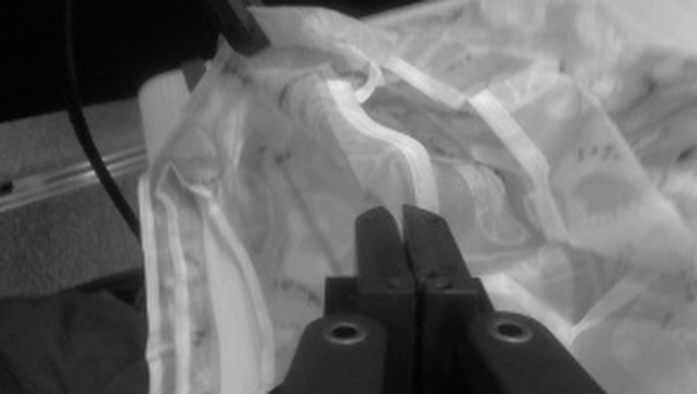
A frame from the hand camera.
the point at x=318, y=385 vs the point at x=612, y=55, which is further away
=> The point at x=612, y=55 sits farther back.
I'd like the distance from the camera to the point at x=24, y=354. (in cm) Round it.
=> The depth is 35 centimeters.
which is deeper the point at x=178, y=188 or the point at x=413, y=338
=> That's the point at x=178, y=188.
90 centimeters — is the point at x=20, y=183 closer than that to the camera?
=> no
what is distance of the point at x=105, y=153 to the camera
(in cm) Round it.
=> That's 133 centimeters.
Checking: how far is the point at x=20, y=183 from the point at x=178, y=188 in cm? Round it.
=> Around 119 centimeters.
